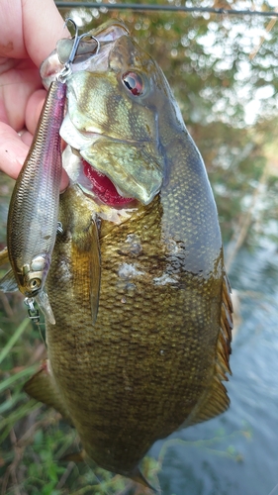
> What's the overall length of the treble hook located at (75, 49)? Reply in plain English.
close to 24 millimeters
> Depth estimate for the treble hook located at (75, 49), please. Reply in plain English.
About 217 millimeters from the camera.
